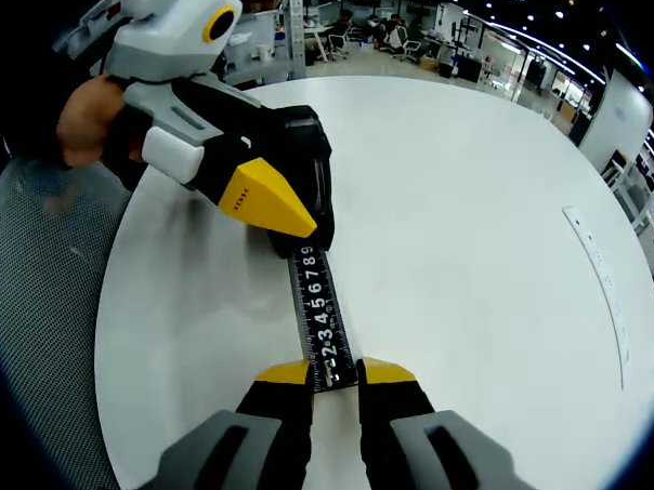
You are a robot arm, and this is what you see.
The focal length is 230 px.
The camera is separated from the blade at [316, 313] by 0.121 m.
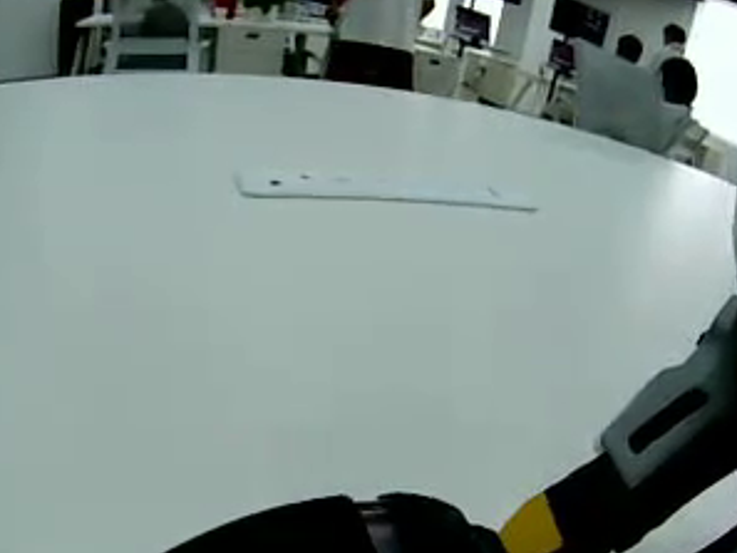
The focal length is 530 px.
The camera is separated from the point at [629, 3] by 5.558 m.
